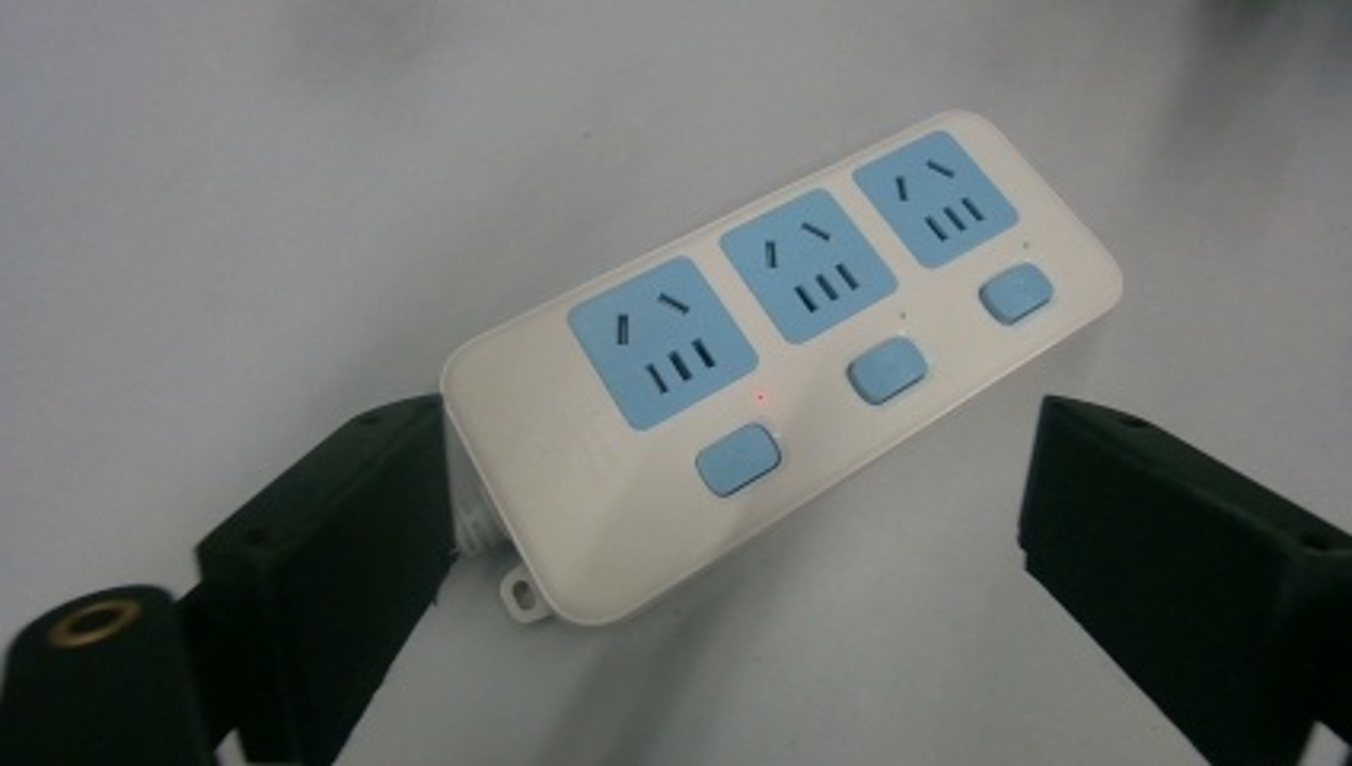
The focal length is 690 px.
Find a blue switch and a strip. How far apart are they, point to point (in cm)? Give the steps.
Blue switch: at (734, 461), depth ≈ 15.4 cm
Strip: at (782, 349), depth ≈ 16.4 cm
Offset in the image plane ≈ 2.8 cm
Depth offset = 16.4 − 15.4 = 1.0 cm
Total distance = √(offset in the image plane² + depth offset²) = √(2.8² + 1.0²) = 3.0 cm
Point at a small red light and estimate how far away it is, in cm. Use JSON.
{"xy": [760, 397], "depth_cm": 15.9}
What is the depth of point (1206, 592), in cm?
7.1
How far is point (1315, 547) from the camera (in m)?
0.06
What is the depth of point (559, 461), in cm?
15.2
